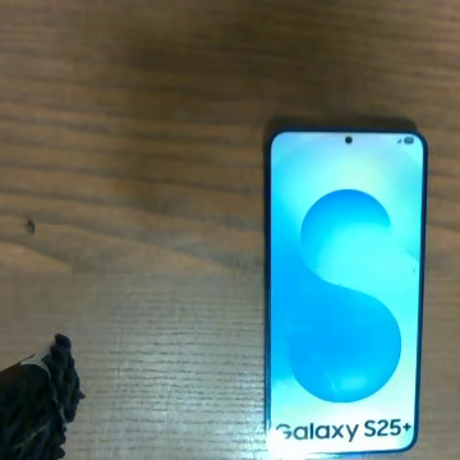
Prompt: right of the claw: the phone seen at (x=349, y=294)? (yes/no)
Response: yes

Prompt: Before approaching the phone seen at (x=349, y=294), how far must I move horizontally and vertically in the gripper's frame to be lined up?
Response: 35 mm to the right, then 41 mm down

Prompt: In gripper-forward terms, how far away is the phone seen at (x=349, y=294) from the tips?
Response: 91 mm

